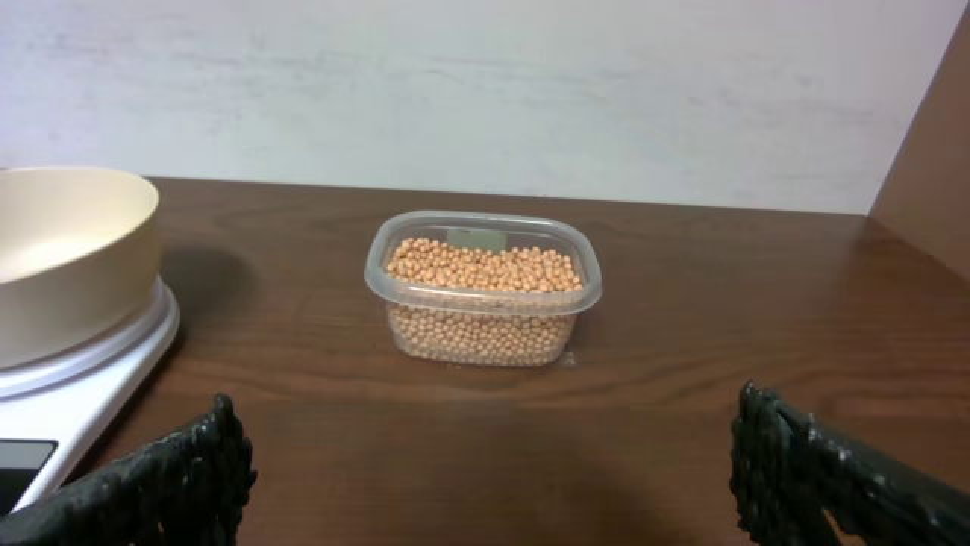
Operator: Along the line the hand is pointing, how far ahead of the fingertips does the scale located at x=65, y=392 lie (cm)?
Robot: 15.0 centimetres
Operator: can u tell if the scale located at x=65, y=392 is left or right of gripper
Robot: left
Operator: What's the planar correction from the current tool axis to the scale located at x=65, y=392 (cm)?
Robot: left: 23.6 centimetres and down: 10.7 centimetres
